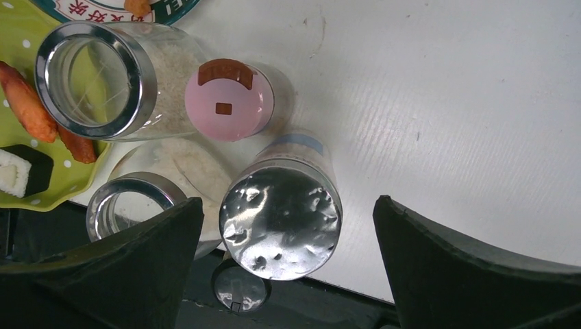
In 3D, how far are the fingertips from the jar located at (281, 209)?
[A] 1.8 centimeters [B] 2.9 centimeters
[A] 1.8 centimeters
